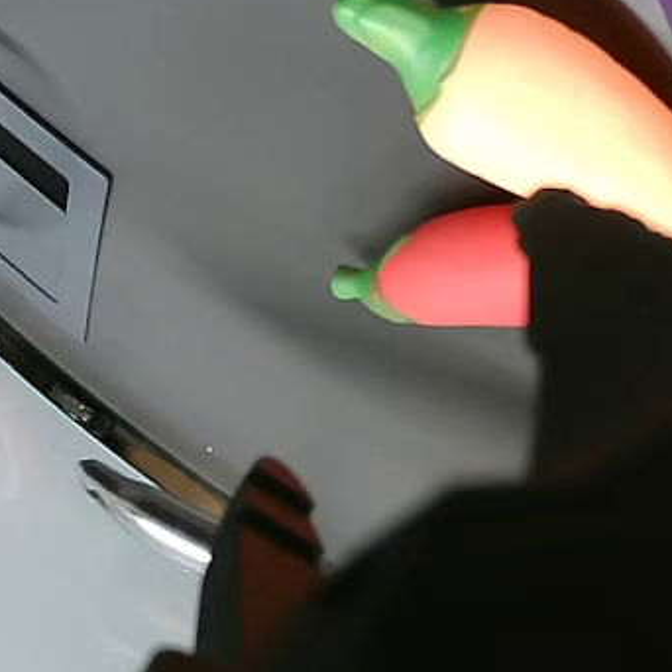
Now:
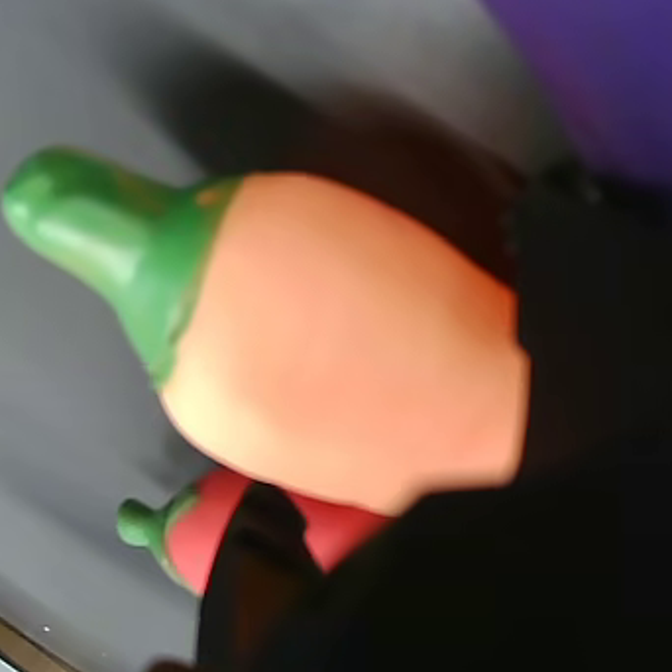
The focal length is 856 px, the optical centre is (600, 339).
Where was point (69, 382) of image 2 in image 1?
[309, 173]
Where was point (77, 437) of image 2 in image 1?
[303, 222]
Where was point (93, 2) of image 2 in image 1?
out of view
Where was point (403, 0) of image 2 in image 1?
out of view
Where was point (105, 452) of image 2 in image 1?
[325, 234]
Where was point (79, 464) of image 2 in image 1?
[298, 249]
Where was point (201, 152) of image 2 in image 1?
[444, 0]
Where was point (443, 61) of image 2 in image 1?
out of view
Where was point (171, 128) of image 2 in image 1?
out of view
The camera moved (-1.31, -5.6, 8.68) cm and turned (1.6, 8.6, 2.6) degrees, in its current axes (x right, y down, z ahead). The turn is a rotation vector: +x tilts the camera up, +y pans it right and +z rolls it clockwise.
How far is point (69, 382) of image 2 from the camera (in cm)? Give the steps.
Same point in image 1: (309, 173)
Lens distortion: too large to triangulate
Depth by eye: about 17.7 cm
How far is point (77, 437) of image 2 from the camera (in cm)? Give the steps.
Same point in image 1: (303, 222)
Lens distortion: too large to triangulate
Depth by eye: about 19.3 cm
